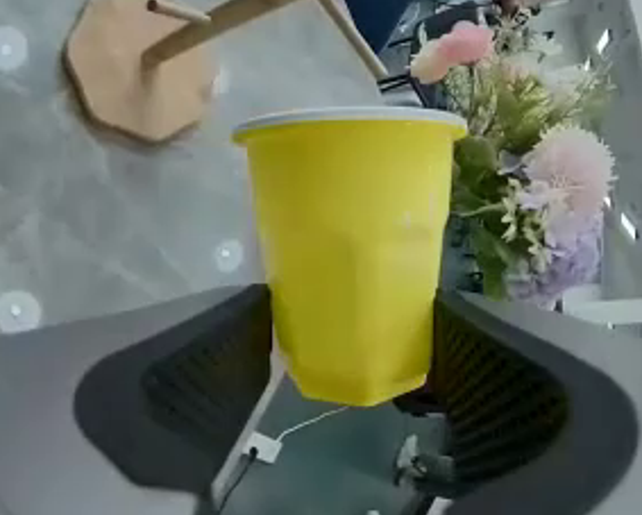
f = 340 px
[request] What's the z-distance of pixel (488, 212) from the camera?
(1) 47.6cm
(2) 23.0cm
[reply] (2)
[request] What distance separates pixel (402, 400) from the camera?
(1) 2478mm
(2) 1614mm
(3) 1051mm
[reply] (2)
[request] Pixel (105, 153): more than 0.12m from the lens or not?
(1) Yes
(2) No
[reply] (1)
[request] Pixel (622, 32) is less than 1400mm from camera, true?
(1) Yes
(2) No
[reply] (2)
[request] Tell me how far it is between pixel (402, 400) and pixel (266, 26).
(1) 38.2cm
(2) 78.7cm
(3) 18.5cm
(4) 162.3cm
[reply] (4)
